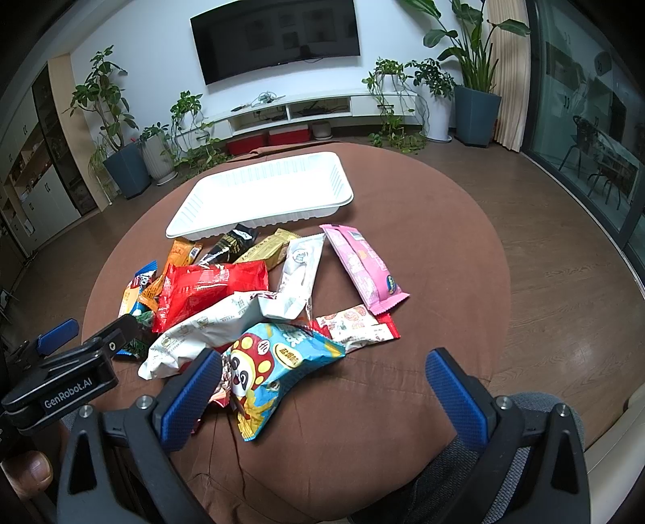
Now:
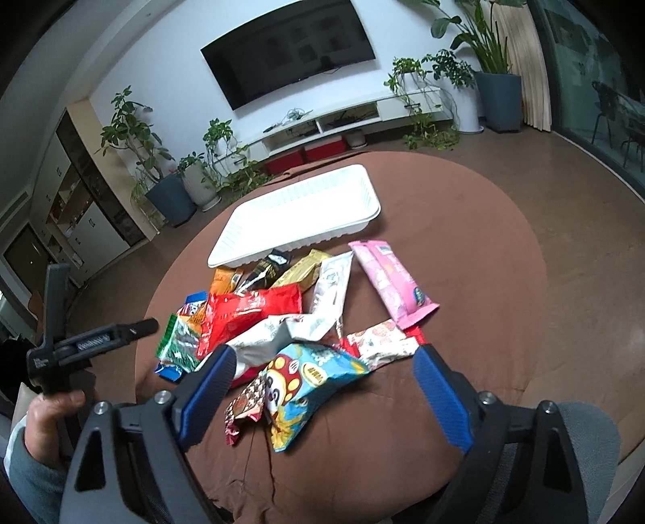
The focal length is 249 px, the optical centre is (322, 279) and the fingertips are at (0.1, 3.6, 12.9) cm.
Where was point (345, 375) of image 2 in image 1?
[321, 357]
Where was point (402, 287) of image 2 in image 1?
[375, 273]
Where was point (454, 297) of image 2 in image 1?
[422, 289]
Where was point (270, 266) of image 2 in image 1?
[235, 241]
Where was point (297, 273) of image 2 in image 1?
[263, 250]
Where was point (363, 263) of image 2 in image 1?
[335, 246]
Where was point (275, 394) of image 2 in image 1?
[243, 377]
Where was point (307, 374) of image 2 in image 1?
[280, 355]
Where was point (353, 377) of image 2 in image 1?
[328, 360]
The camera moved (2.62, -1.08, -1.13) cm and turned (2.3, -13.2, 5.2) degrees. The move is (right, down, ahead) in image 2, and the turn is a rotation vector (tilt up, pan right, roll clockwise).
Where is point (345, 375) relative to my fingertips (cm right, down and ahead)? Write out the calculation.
In image 1: (321, 357)
Lens distortion: small
With the camera's turn undone = (321, 357) rotated by (-2.3, 13.2, -5.2) degrees = (388, 368)
Shift in x = 388 - 345 = 43 px
Pixels from centre = 388 - 322 = 66 px
Depth = (focal length · move right - pixels from centre · move ahead) / shift = (249 · 2.62 - 66 · (-1.13)) / 43 = (652.38 - (-74.58)) / 43 = 726.96 / 43 = 16.9 cm
Right of the camera ≈ 1.7 cm
Down from the camera ≈ 6.9 cm
From the fingertips = (right, down, depth) - fingertips = (1.7, 6.9, 16.9) - (0.1, 3.6, 12.9) = (1.6, 3.3, 4.0) cm
Is that point where the fingertips would close? no
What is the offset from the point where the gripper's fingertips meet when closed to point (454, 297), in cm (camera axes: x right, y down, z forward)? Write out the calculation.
In image 1: (422, 289)
Lens distortion: too large to triangulate
Depth ≈ 22.3 cm
Right of the camera ≈ 13.2 cm
Down from the camera ≈ 1.9 cm
From the fingertips = (right, down, depth) - fingertips = (13.2, 1.9, 22.3) - (0.1, 3.6, 12.9) = (13.1, -1.7, 9.4) cm
Is that point where the fingertips would close? no
